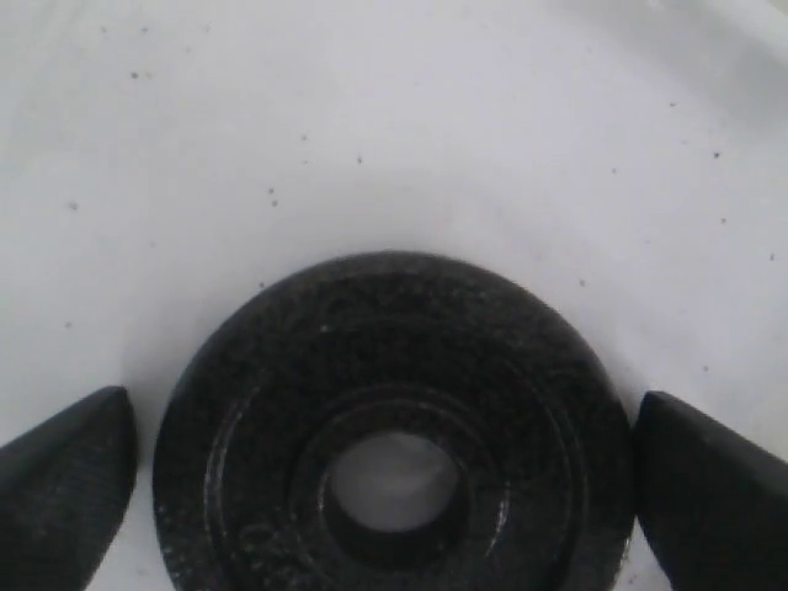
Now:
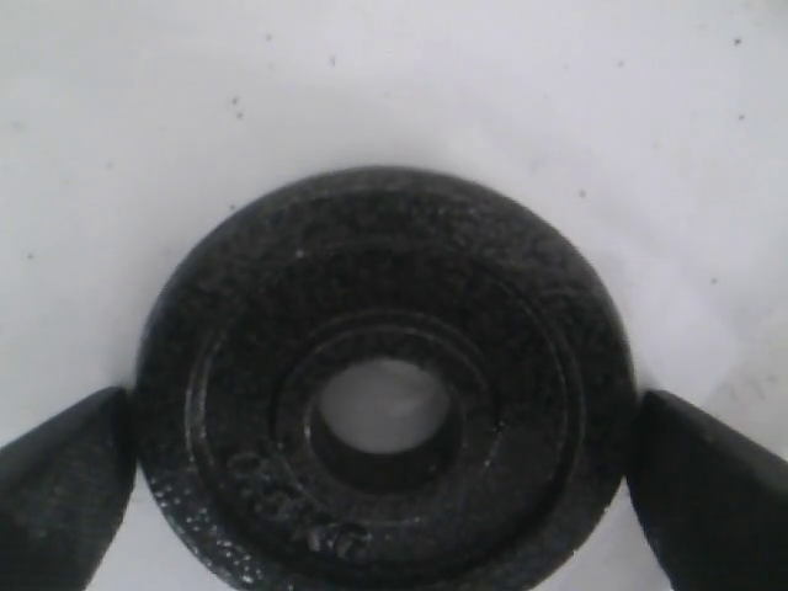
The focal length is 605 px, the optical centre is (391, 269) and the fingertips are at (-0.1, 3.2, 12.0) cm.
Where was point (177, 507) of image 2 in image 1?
[188, 578]
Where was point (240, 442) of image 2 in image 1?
[254, 513]
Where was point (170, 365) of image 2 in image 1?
[195, 432]
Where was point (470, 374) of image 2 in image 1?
[479, 450]
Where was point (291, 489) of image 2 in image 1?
[300, 563]
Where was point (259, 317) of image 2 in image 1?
[281, 387]
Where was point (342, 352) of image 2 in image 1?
[359, 424]
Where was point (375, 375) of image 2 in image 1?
[388, 450]
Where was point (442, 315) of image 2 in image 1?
[453, 392]
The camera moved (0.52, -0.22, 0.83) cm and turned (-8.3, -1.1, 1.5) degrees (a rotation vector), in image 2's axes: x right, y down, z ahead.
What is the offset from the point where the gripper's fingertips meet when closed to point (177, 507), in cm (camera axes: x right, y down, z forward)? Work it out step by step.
In image 1: (188, 578)
Lens distortion: small
Without the rotation = (188, 578) rotated by (8.3, 1.1, -1.5) degrees = (219, 478)
Disparity in x = 219 - 177 = 42 px
Pixels from centre = 219 - 391 = -172 px
Depth = (focal length * move right - pixels from centre * move ahead) / disparity = (605 * 0.52 - (-172) * 0.83) / 42 = (314.6 - (-142.76)) / 42 = 457.36 / 42 = 10.9 cm
Right of the camera = (x - centre x) * depth / focal length = (177 - 391) * 10.9 / 605 = -3.9 cm
Down from the camera = (y - centre y) * depth / focal length = (507 - 269) * 10.9 / 605 = 4.3 cm
Offset = (right, down, depth) - fingertips = (-3.9, 4.3, 10.9) - (-0.1, 3.2, 12.0) = (-3.8, 1.1, -1.1) cm
Would closing now pinch that exact spot? maybe
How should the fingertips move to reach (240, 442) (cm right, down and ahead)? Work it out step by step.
In image 1: (254, 513)
Lens distortion: small
Without the rotation = (254, 513) rotated by (8.3, 1.1, -1.5) degrees = (277, 418)
Disparity in x = 277 - 240 = 37 px
Pixels from centre = 277 - 391 = -114 px
Depth = (focal length * move right - pixels from centre * move ahead) / disparity = (605 * 0.52 - (-114) * 0.83) / 37 = (314.6 - (-94.62)) / 37 = 409.22 / 37 = 11.1 cm
Right of the camera = (x - centre x) * depth / focal length = (240 - 391) * 11.1 / 605 = -2.8 cm
Down from the camera = (y - centre y) * depth / focal length = (442 - 269) * 11.1 / 605 = 3.2 cm
Offset = (right, down, depth) - fingertips = (-2.8, 3.2, 11.1) - (-0.1, 3.2, 12.0) = (-2.7, 0.0, -0.9) cm
Would closing now pinch that exact spot? maybe
